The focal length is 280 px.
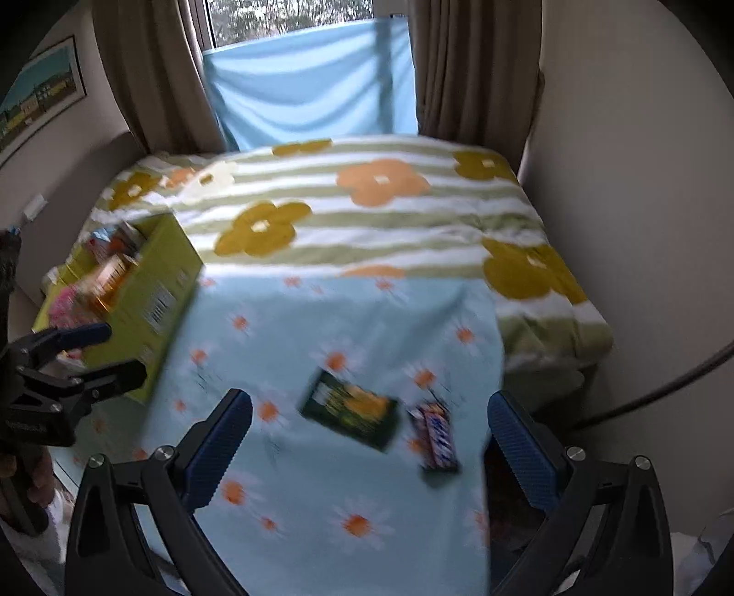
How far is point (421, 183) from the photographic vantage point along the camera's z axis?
79.7cm

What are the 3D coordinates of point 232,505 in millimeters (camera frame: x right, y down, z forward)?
(-135, 194, 210)

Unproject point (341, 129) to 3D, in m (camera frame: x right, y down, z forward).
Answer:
(-0.136, -0.939, 1.229)

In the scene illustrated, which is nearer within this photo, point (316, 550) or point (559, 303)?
point (316, 550)

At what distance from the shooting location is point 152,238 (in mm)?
277

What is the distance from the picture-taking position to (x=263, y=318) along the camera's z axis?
0.342 meters

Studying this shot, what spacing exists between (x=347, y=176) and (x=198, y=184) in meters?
0.641

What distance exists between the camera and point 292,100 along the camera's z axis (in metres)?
1.093

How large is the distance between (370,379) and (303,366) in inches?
2.96

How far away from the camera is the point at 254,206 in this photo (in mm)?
810

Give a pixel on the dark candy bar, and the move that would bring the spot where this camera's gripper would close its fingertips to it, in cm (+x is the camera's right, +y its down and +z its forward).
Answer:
(436, 435), offset (6.3, 7.7, 11.0)

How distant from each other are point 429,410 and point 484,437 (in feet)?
0.204

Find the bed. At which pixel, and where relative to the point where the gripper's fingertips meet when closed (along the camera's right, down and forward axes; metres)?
[367,201], offset (-0.002, -0.351, 0.634)

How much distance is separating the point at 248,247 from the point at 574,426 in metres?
0.880

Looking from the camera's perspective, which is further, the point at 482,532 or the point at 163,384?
the point at 163,384

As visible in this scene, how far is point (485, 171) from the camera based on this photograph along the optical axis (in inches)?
32.22

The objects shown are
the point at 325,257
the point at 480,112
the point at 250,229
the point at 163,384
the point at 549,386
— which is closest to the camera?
the point at 163,384

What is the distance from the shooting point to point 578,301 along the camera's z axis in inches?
17.18

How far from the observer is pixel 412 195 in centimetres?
76.4

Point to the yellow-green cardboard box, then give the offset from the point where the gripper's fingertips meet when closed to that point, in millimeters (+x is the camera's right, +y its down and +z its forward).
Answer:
[152,293], offset (-278, -61, 156)
